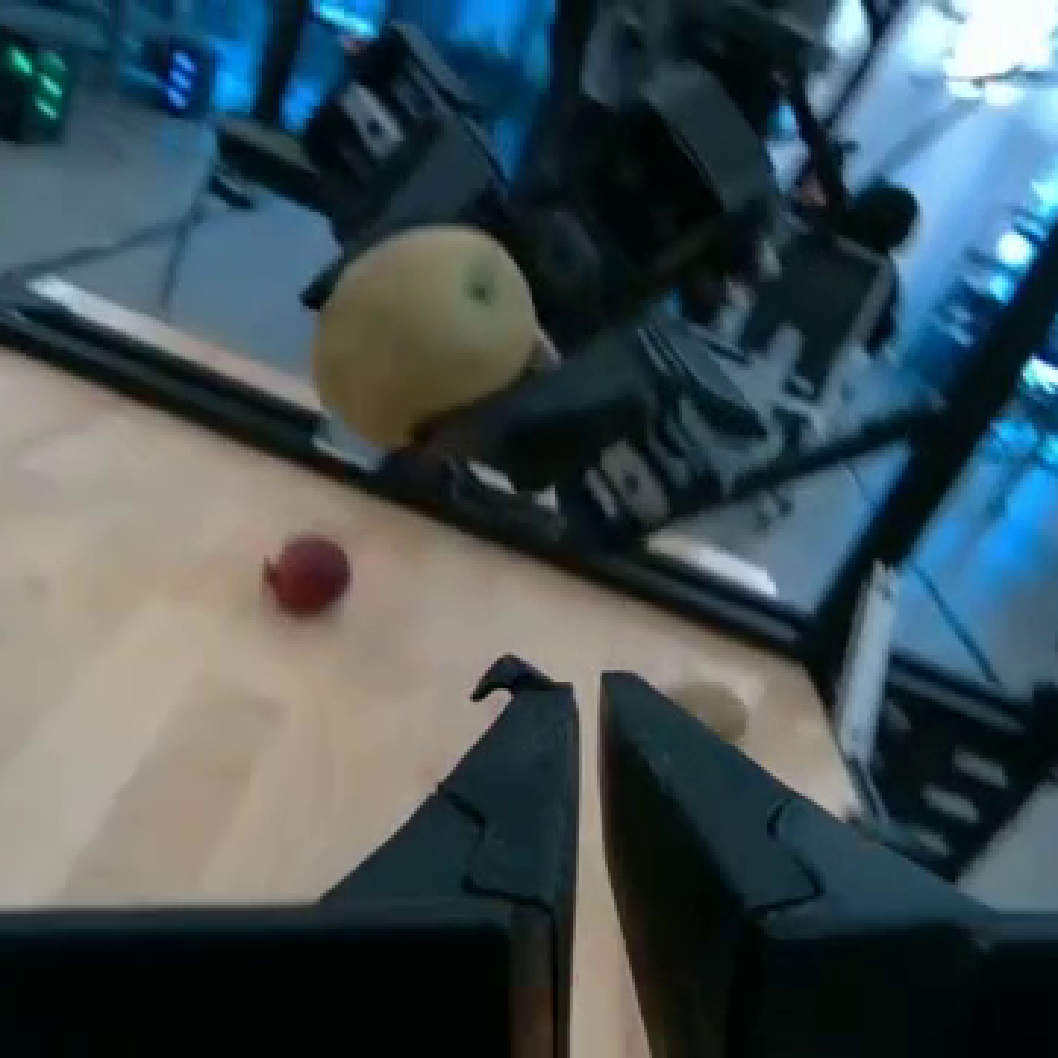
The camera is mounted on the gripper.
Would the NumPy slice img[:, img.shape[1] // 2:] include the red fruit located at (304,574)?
no
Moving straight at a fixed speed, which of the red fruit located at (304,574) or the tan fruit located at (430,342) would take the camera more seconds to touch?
the red fruit
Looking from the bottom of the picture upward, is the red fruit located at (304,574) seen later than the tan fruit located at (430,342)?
no
